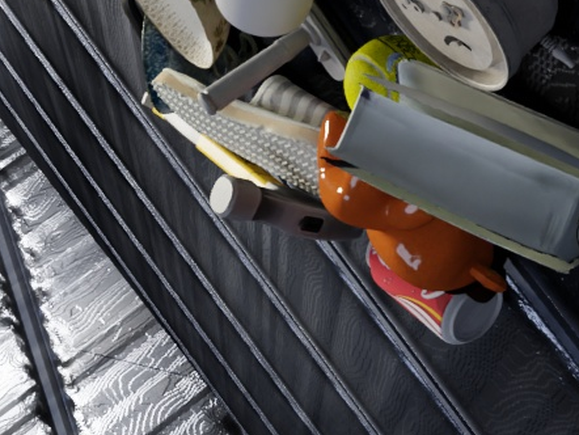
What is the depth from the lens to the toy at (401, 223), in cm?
85.1
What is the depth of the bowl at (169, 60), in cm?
113.2
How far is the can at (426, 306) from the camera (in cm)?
94.9
